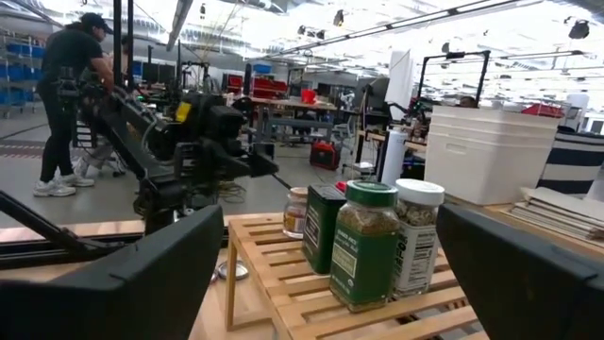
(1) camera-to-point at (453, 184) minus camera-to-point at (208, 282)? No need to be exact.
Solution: The point at (453, 184) sits 1052mm further back.
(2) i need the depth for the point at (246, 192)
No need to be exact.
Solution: Roughly 3244mm from the viewpoint.
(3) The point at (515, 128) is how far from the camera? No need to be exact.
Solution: Close to 1022mm.
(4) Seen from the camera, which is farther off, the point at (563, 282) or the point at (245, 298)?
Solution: The more distant is the point at (245, 298).
